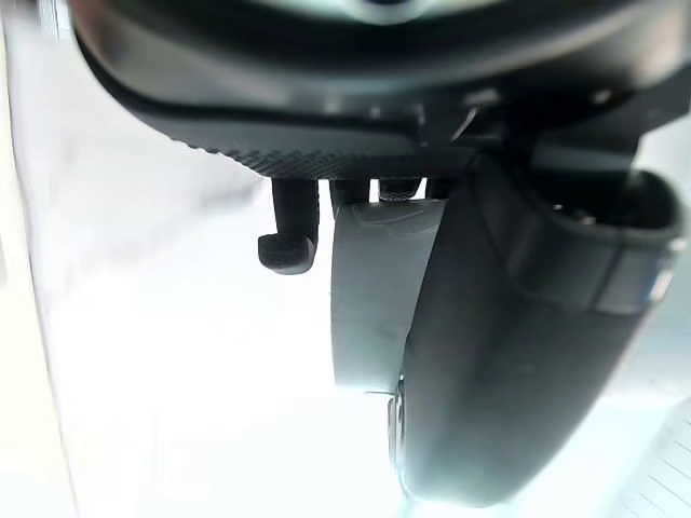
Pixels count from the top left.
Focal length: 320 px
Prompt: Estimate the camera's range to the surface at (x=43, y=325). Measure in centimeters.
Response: ~47.2 cm

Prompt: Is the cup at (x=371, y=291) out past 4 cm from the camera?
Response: Yep

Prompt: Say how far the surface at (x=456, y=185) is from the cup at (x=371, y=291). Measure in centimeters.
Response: ~4.7 cm

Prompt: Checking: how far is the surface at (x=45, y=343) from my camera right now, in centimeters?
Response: ~48.1 cm

